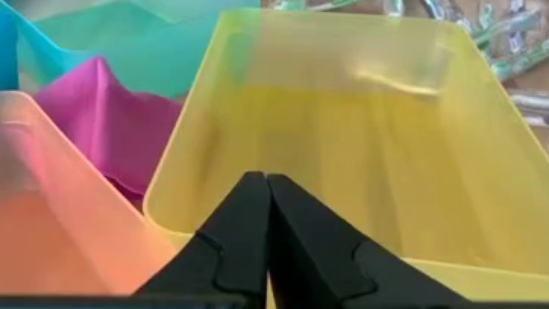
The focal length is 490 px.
how far away is the point at (540,46) from the camera in this shot
Answer in inches. Use a full sentence. -> From where the picture was taken, the point at (540,46) is about 23 inches away.
how far away is the point at (373,150) from the camera in this shot
Answer in inches. Use a full sentence. -> From where the picture was taken, the point at (373,150) is about 16 inches away.
how far away is the point at (70,74) from the camera in this shot
Answer in inches. Use a full sentence. -> From where the picture was taken, the point at (70,74) is about 14 inches away.
how far away is the point at (114,56) from the camera in this shot
Answer in inches. Use a full sentence. -> From where the picture was taken, the point at (114,56) is about 15 inches away.
how far away is the point at (439,37) from the camera in this shot
Answer in inches. Use a full sentence. -> From where the picture was taken, the point at (439,37) is about 18 inches away.
